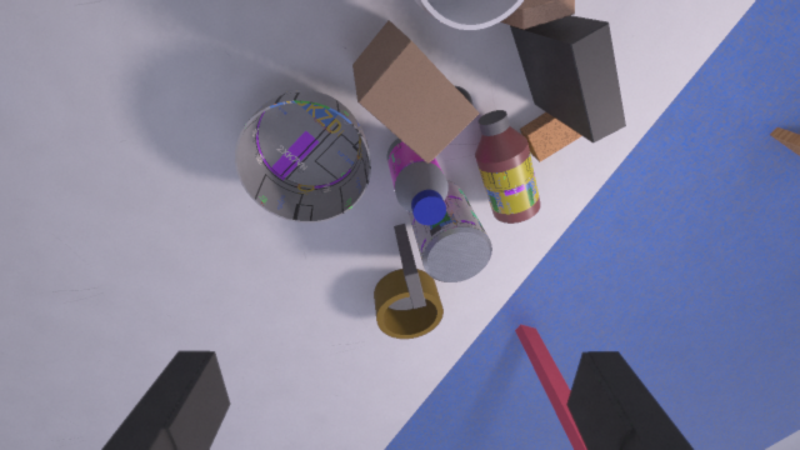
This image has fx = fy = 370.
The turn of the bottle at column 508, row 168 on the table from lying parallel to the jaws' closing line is 67 deg.
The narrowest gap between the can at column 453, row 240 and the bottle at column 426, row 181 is 0.5 inches.
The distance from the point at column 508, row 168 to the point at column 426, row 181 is 4.2 inches.
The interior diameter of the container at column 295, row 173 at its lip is 4.7 inches.
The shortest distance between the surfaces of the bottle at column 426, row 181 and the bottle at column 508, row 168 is 1.8 inches.
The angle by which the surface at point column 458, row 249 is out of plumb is 90 deg.
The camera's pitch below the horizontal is 55 deg.
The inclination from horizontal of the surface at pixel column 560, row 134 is 0 deg.
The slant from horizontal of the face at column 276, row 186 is 81 deg.
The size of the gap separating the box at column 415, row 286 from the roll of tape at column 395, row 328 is 0.8 inches.
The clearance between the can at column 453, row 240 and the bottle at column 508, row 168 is 0.9 inches.
